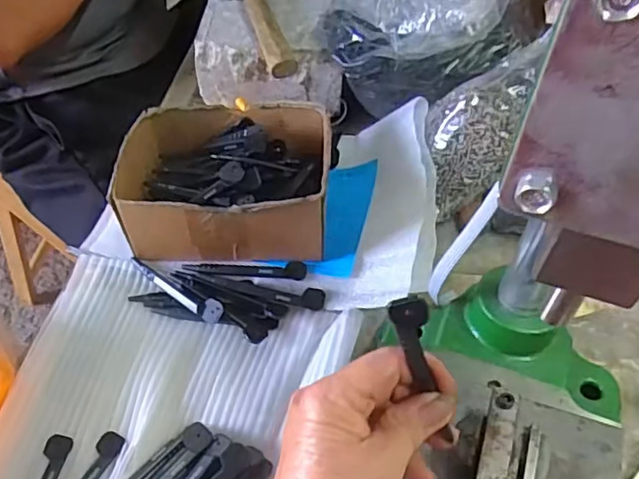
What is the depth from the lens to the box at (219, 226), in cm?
49.0
